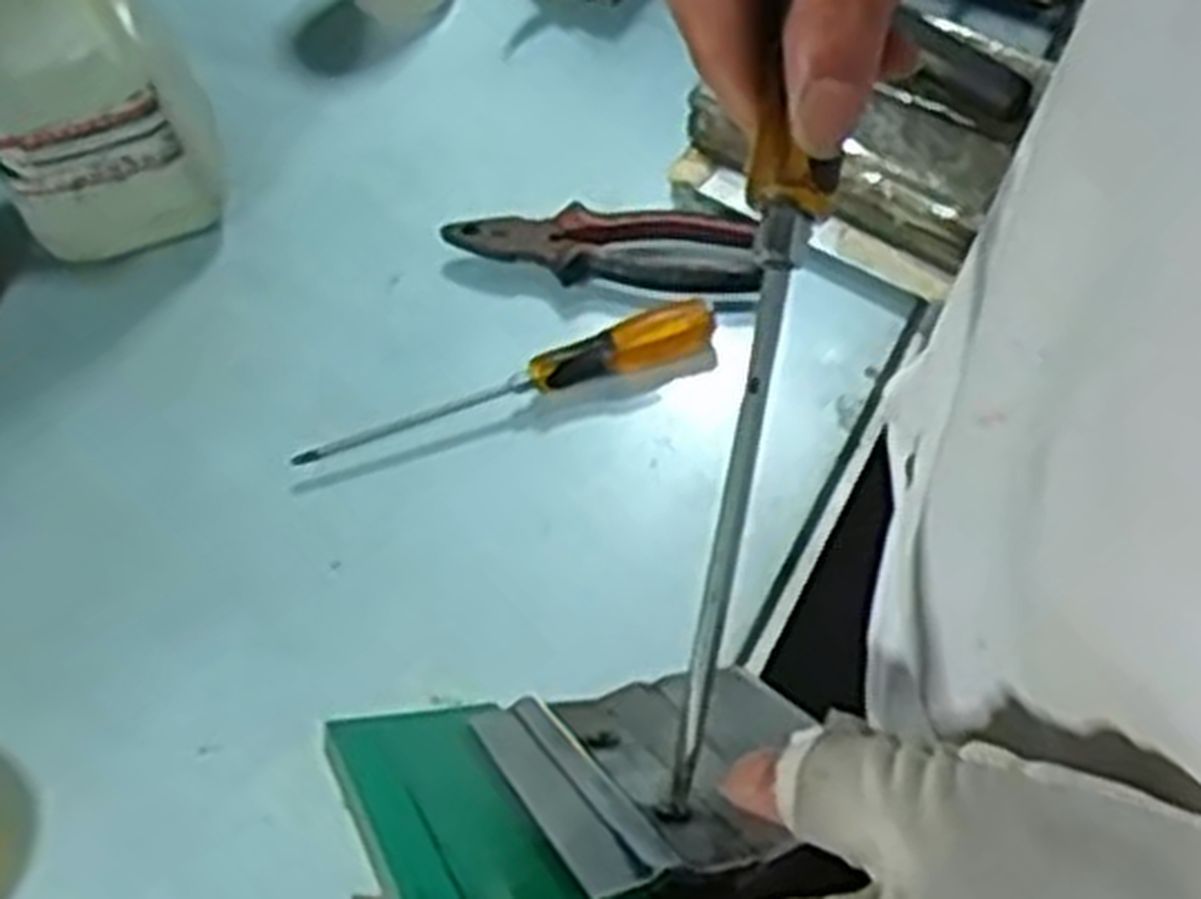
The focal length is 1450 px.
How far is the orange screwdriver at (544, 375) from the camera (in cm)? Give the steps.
Edge pixels: (292, 456), (711, 346)
Actual size across the line of sight ≈ 24.4 cm
Size in the image = √((711 − 292)² + (456 − 346)²) = 433 px
Distance = focal length × actual size ÷ size in the image = 1450 × 24.4 ÷ 433 = 81.7 cm
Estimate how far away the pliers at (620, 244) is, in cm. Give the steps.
Edge pixels: (439, 232), (759, 258)
Actual size across the line of sight ≈ 19.1 cm
Size in the image = √((759 − 439)² + (258 − 232)²) = 321 px
Distance = focal length × actual size ÷ size in the image = 1450 × 19.1 ÷ 321 = 86.3 cm
